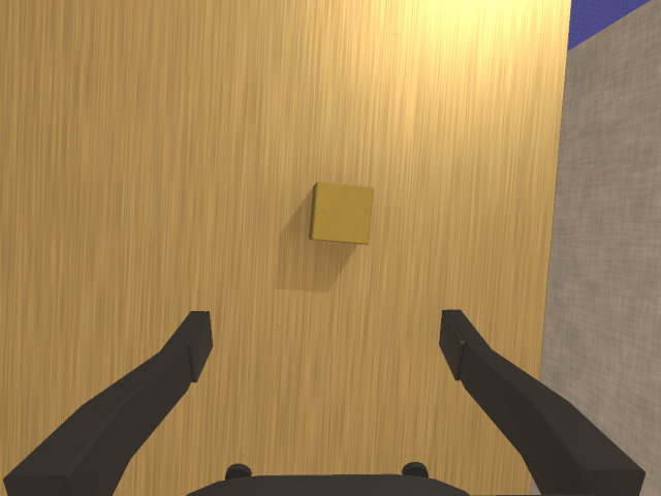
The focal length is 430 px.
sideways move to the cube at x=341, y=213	Right 1.0cm.
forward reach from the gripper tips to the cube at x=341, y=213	11.6cm.
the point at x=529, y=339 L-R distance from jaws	Right 15.5cm.
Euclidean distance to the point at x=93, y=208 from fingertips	21.0cm.
